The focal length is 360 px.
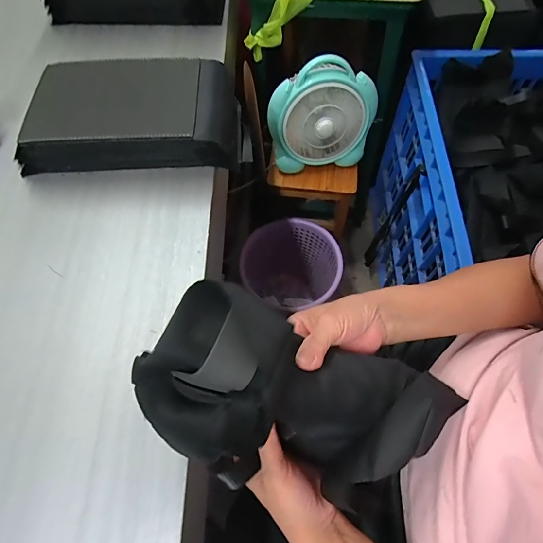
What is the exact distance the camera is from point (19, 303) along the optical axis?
1.392ft

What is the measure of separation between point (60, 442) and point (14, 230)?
28.2 centimetres

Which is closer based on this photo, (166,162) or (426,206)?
(166,162)

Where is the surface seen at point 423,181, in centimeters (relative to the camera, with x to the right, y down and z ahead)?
(33.8, -20.0, 79.2)

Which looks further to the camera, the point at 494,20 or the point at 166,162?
the point at 494,20

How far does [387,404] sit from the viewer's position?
0.308 metres

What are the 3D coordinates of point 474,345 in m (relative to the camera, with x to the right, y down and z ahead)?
(0.233, 0.085, 0.405)

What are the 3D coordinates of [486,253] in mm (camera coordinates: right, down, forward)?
(389, -33, 641)

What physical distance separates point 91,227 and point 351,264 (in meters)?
0.911

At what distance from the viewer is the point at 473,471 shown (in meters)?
0.292

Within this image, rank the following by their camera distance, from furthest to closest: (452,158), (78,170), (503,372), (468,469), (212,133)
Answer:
(452,158), (78,170), (212,133), (503,372), (468,469)

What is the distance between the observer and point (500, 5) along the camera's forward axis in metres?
0.795

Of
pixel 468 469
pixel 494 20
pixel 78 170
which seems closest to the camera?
pixel 468 469

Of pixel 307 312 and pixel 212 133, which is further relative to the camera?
pixel 212 133

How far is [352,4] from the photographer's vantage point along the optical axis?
670 millimetres

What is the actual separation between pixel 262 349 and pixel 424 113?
751mm

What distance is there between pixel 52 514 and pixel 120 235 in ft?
0.991

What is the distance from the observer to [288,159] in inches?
33.66

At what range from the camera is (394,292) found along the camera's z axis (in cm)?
37.2

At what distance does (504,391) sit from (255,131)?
649 millimetres

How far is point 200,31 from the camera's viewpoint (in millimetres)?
654

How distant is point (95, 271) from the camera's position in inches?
17.31

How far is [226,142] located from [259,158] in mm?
386
